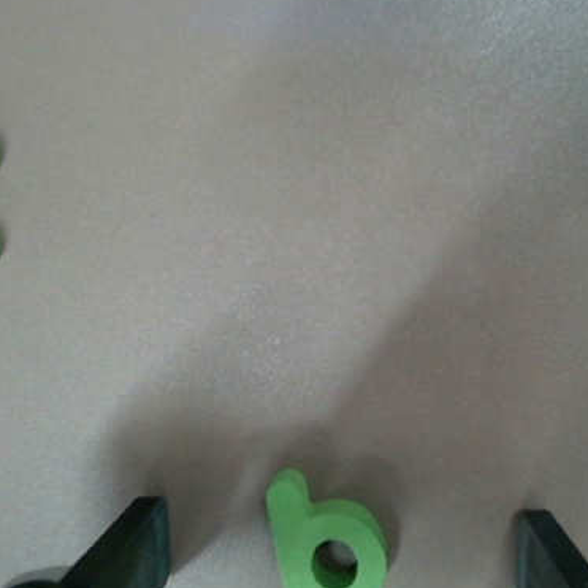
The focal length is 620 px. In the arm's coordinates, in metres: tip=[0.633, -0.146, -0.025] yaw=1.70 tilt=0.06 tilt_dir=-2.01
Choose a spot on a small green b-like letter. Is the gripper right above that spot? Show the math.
Small green b-like letter: pixel (324, 542)
Where the gripper would land: (345, 532)
Offset right in the picture ≈ -0.002 m
Offset up in the picture ≈ 0.006 m
Picture right, in the arm's axes = (cos(yaw), sin(yaw)) = (cos(1.70), sin(1.70)) = (-0.129, 0.992)
Picture up, in the arm's axes = (-sin(yaw), cos(yaw)) = (-0.992, -0.129)
Move = offset right × picture right + offset up × picture up = -0.002 × (-0.129, 0.992) + 0.006 × (-0.992, -0.129) = (-0.006, -0.003) m
Target = tip + move = (0.633, -0.146) + (-0.006, -0.003) = (0.627, -0.149) m
Length of the move = √((-0.006)² + (-0.003)²) = 0.007 m
Lined up (within 0.02 m)? 0.007 < 0.02, so yes
